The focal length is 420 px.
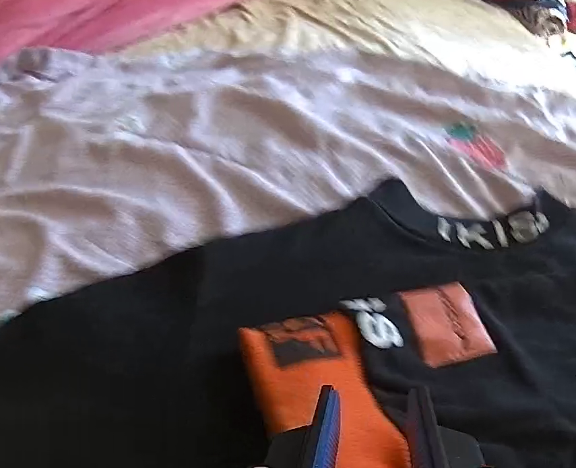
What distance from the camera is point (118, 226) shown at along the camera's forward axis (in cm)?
25.2

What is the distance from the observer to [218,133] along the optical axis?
0.326 m

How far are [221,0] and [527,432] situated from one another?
878mm

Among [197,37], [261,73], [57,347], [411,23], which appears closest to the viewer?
[57,347]

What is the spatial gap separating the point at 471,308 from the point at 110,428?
0.193 m

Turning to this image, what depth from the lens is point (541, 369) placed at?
179mm

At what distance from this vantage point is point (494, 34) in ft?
2.733

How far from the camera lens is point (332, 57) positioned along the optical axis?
1.544ft

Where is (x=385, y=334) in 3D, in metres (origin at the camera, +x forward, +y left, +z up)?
(0.187, -0.046, -0.047)

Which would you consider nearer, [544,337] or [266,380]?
[266,380]

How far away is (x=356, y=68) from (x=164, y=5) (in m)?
0.438

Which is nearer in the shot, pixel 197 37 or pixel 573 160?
pixel 573 160

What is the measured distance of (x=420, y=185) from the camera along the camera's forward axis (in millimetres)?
303

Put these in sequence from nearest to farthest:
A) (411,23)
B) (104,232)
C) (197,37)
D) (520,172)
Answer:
(104,232) → (520,172) → (197,37) → (411,23)

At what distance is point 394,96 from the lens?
0.391 meters

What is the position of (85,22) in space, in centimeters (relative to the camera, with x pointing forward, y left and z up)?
(57.2, 35.4, 36.2)

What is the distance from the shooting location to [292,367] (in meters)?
0.172

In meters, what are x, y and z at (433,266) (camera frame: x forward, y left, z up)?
(0.231, -0.085, -0.018)

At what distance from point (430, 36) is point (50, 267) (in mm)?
746

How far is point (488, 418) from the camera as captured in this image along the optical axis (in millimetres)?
159

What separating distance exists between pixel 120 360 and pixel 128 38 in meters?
0.630

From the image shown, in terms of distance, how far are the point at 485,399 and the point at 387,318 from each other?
0.207 ft

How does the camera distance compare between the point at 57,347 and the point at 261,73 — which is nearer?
the point at 57,347
